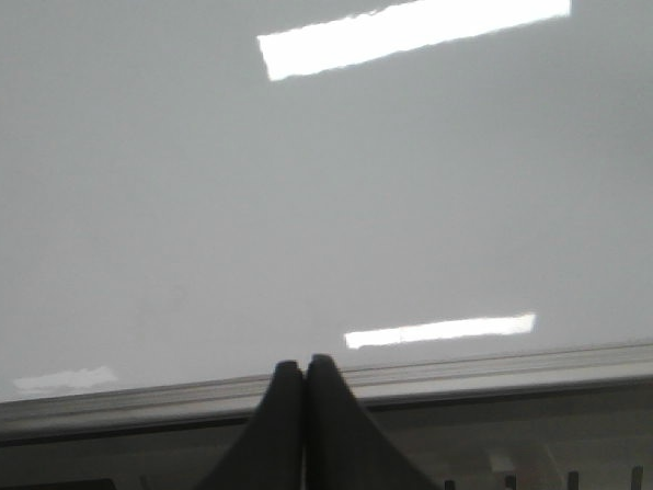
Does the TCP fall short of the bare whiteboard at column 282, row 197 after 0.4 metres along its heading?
No
